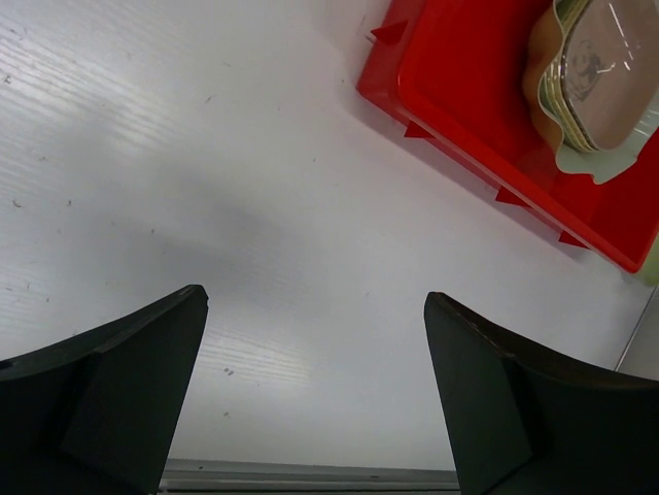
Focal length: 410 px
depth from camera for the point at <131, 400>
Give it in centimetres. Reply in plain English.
In camera coordinates, the point at <131, 400> has a depth of 9.6 cm.
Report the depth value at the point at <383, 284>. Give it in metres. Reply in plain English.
From where the picture was taken, the point at <383, 284> is about 0.390 m away.
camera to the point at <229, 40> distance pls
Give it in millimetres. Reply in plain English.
In this image, the depth of the point at <229, 40> is roughly 266 mm.
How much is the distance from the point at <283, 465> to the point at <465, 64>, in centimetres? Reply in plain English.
The actual distance between the point at <283, 465> and the point at <465, 64> is close to 41.5 cm.
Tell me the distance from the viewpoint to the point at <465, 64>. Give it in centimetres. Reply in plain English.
The point at <465, 64> sits 36.6 cm from the camera.
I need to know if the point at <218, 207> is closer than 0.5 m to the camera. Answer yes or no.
yes
